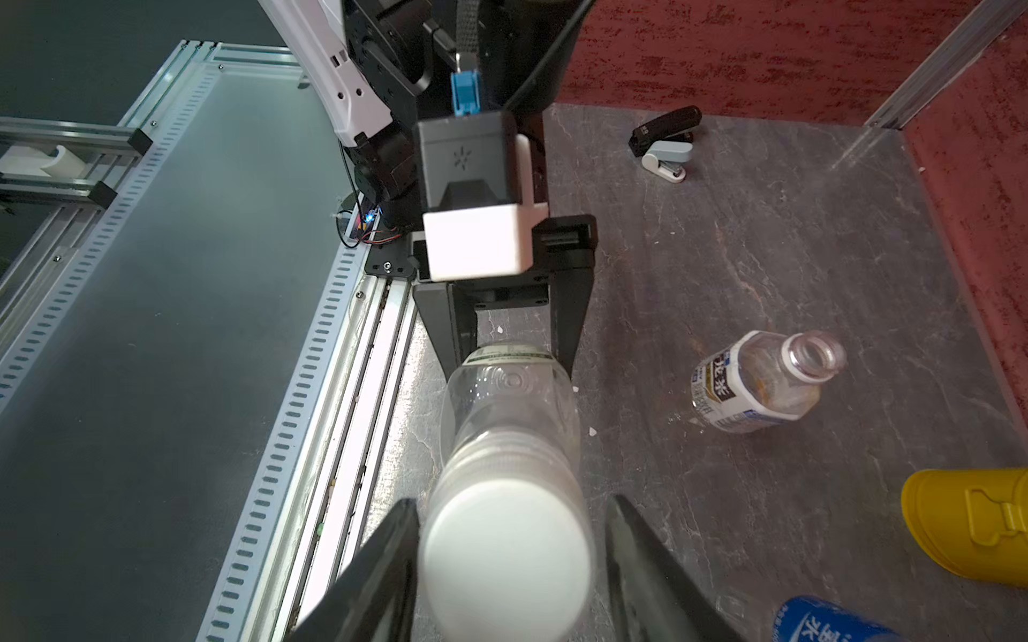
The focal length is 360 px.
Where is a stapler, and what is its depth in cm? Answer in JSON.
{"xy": [666, 157], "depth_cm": 53.1}
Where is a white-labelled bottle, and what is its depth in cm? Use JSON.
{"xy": [755, 389], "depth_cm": 25.5}
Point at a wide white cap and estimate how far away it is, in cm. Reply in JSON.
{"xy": [506, 556], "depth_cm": 7.2}
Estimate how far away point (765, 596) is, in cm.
34.9
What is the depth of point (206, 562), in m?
0.369
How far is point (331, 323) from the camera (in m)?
0.470
